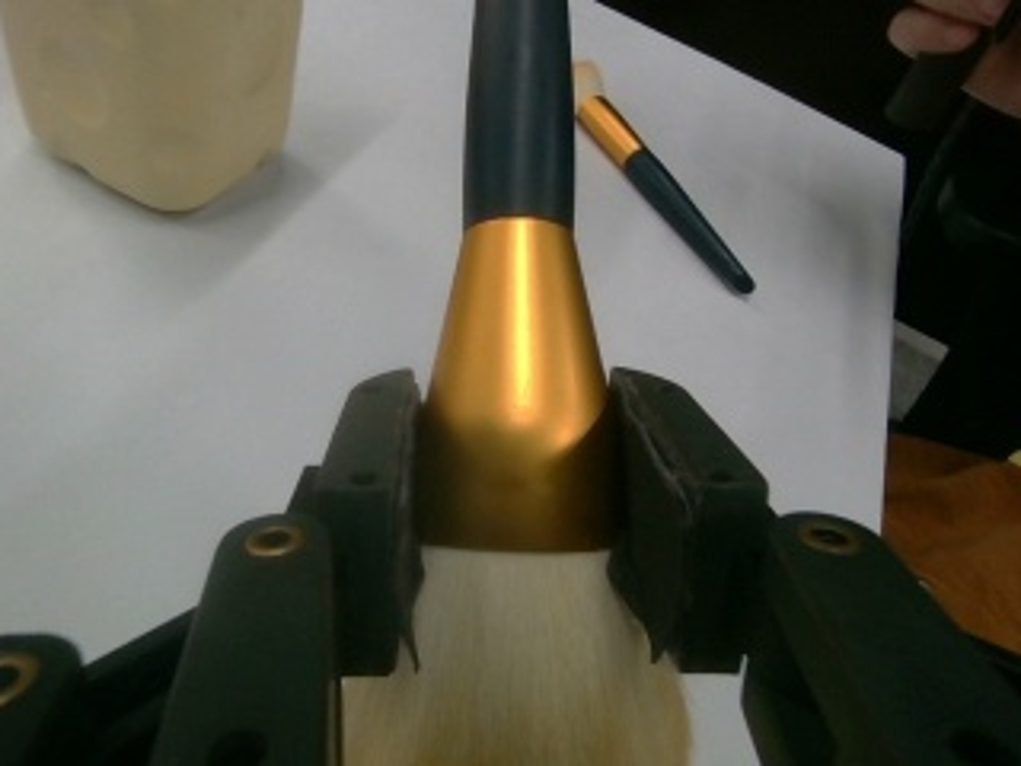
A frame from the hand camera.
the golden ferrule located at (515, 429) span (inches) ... 1.6
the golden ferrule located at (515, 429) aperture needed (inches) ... 0.8
